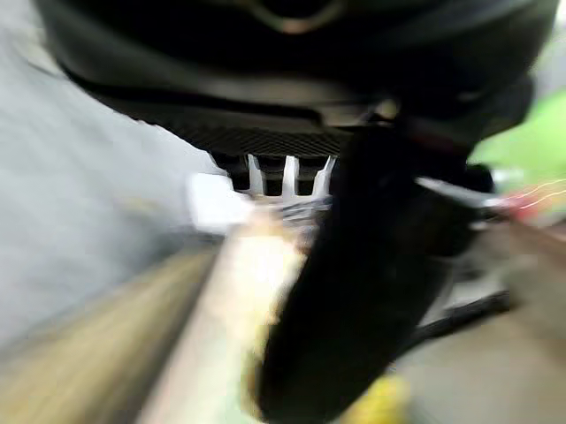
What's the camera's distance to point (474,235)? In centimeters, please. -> 5.1
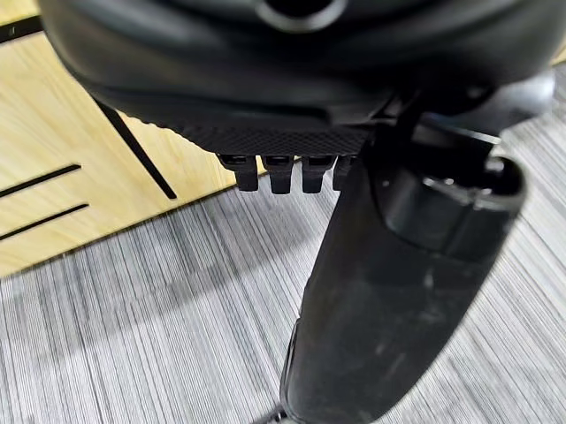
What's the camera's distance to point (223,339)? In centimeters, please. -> 56.5
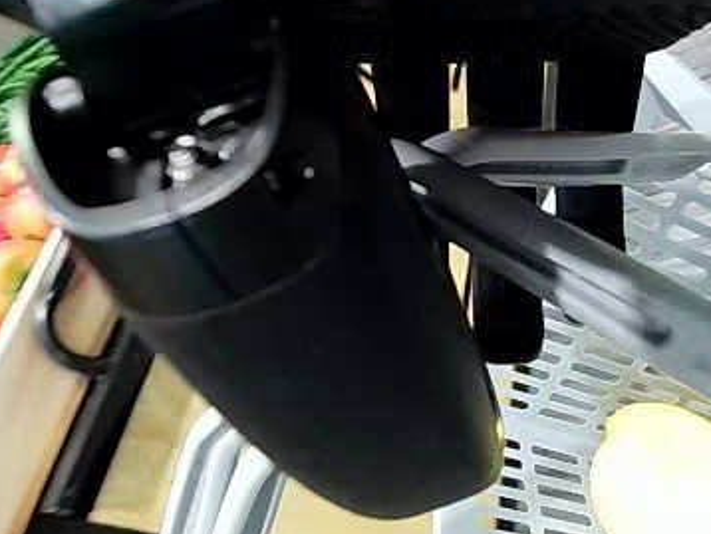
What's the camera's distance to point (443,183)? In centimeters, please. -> 8.1
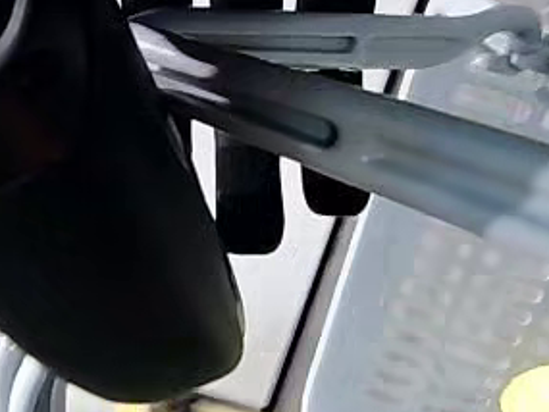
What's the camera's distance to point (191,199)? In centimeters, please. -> 7.3
